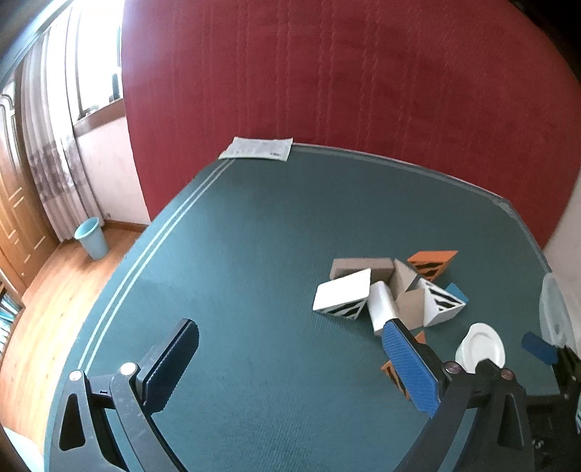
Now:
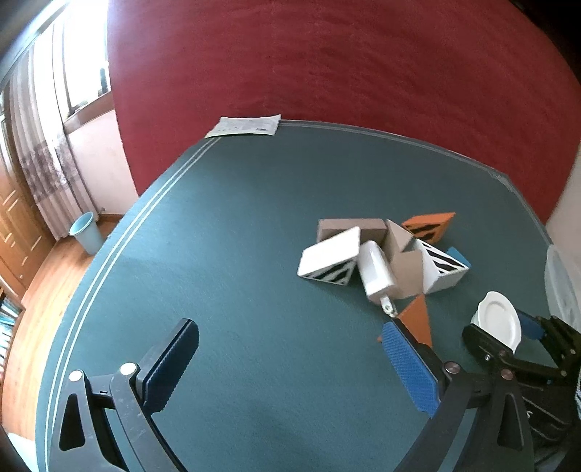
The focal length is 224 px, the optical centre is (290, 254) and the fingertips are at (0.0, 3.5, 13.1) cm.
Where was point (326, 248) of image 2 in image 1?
[339, 286]
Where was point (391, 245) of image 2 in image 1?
[397, 284]
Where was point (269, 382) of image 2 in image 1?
[280, 402]
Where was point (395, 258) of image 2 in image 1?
[400, 296]
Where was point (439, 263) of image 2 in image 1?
[439, 301]
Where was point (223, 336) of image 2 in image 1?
[236, 359]
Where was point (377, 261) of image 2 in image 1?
[384, 298]
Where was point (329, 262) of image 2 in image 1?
[342, 300]
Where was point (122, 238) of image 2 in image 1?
[139, 260]
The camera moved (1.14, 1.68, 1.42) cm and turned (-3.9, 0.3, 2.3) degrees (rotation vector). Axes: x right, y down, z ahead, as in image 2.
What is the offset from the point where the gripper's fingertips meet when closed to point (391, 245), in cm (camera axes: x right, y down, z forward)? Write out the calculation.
In image 1: (397, 284)
Lens distortion: too large to triangulate
Depth by eye ≈ 17.9 cm
Right of the camera ≈ 8.7 cm
Down from the camera ≈ -0.7 cm
Offset = (right, down, depth) - fingertips = (8.7, -0.7, 17.9) - (0.0, 3.5, 13.1) = (8.7, -4.2, 4.8) cm
Would the fingertips close on that exact spot? no
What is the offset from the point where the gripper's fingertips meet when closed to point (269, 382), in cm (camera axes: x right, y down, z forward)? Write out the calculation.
In image 1: (280, 402)
Lens distortion: too large to triangulate
Depth by eye ≈ 13.0 cm
Right of the camera ≈ -1.4 cm
Down from the camera ≈ 8.5 cm
Offset = (right, down, depth) - fingertips = (-1.4, 8.5, 13.0) - (0.0, 3.5, 13.1) = (-1.4, 5.0, -0.1) cm
Would the fingertips close on that exact spot? no
